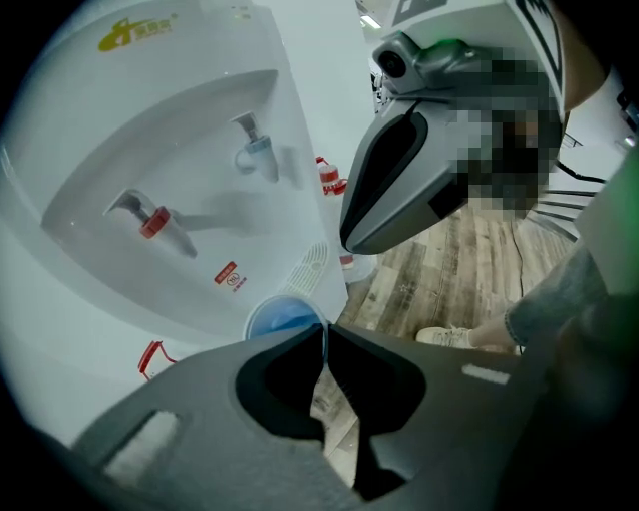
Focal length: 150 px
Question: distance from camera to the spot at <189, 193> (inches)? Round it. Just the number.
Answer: 5

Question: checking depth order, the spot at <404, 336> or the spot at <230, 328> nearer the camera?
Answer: spot at <230, 328>

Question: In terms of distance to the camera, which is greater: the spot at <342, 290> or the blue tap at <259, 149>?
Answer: spot at <342, 290>

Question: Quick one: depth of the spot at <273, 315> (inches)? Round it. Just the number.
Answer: 5

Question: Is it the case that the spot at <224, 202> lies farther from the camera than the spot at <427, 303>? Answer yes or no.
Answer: No.

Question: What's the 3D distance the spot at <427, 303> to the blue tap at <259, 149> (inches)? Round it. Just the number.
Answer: 31

